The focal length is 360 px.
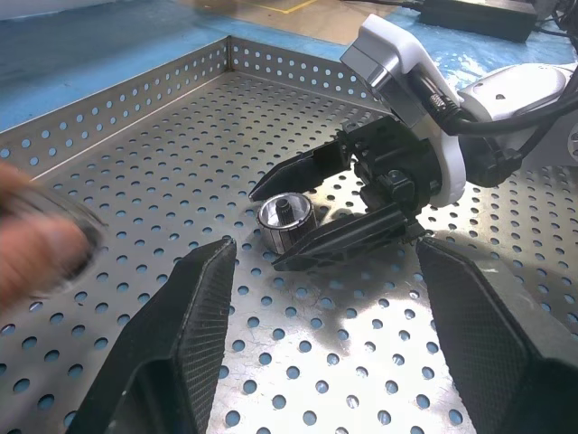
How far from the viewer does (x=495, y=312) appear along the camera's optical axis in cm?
6.7

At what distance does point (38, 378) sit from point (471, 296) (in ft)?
0.585

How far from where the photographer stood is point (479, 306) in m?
0.071

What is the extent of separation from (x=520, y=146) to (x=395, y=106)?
0.086 m

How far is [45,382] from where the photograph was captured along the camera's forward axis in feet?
0.503

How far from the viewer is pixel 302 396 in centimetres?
15.7

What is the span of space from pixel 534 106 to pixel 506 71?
0.034 m

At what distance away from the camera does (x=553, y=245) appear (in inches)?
9.41

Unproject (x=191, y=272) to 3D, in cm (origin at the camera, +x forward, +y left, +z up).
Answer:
(7.8, 2.2, -1.2)

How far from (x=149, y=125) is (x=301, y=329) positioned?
24.1 cm

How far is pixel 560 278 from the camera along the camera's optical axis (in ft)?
0.716

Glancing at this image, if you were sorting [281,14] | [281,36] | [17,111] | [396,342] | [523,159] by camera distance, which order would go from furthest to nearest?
[281,14] > [281,36] > [17,111] > [523,159] > [396,342]

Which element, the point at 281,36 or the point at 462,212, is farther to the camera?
the point at 281,36

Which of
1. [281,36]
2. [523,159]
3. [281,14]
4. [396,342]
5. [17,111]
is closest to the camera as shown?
[396,342]

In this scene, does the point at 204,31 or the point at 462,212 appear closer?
the point at 462,212

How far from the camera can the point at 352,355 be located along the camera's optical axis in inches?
6.80

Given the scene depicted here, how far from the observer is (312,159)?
0.782ft

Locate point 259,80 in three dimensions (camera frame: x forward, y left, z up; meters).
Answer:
(0.407, 0.034, 0.164)

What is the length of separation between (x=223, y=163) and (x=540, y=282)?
235 millimetres

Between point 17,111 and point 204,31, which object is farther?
point 204,31

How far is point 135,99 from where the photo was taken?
12.48 inches

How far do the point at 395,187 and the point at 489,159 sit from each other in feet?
0.190

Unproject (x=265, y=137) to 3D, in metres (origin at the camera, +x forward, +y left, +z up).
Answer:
(0.317, 0.021, 0.074)
